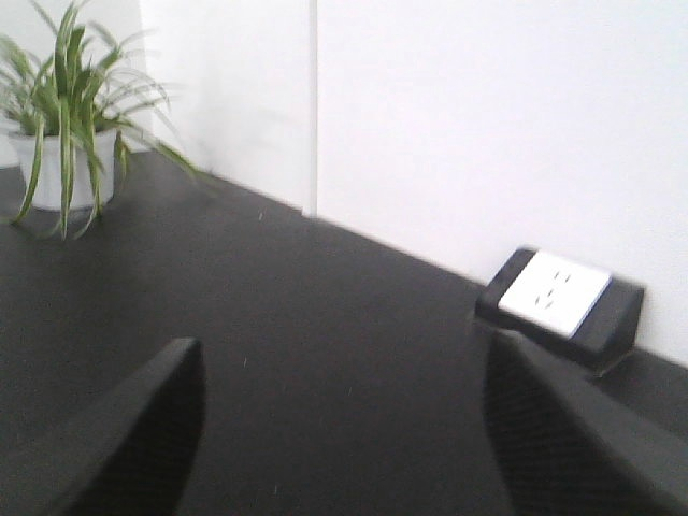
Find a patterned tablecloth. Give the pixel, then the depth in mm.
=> not in frame
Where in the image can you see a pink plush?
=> not visible
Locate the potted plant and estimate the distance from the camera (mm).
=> (65, 119), 869 millimetres
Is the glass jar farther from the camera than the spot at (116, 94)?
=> glass jar not found
